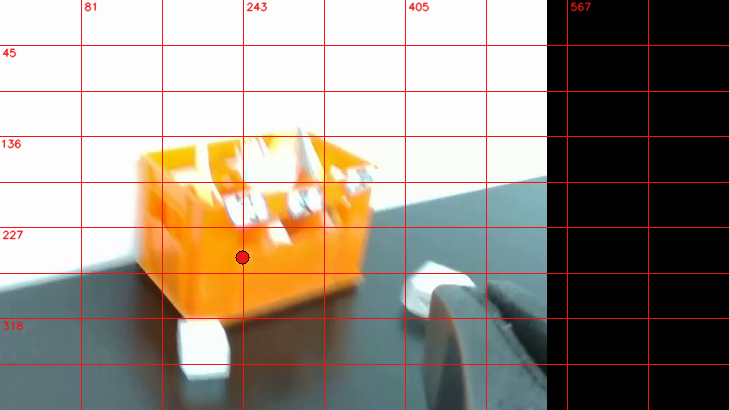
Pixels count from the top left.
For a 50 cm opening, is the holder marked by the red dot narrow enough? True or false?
True.

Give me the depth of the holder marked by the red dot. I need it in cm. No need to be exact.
Roughly 57 cm.

